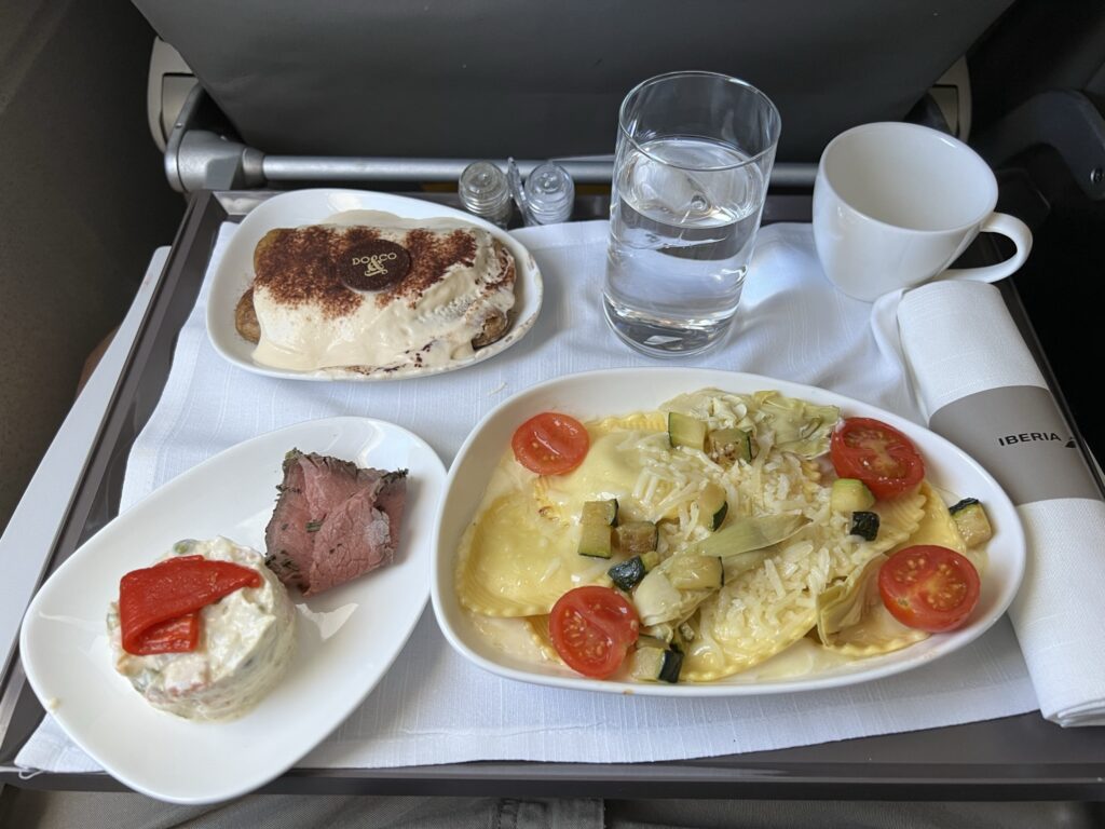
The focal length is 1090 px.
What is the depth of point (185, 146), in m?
0.528
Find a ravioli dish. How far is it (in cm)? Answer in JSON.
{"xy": [717, 544], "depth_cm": 36.5}
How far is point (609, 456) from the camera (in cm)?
39.3
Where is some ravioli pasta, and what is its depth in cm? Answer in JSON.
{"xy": [672, 500], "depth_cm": 37.9}
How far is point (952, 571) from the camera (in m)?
0.354
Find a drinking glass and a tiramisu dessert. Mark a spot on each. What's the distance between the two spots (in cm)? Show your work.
Drinking glass: at (686, 209), depth ≈ 42.5 cm
Tiramisu dessert: at (376, 295), depth ≈ 44.3 cm
Difference across the image ≈ 12.8 cm
Depth difference = 44.3 − 42.5 = 1.8 cm
Straight-line distance = √(difference across the image² + depth difference²) = √(12.8² + 1.8²) = 12.9 cm
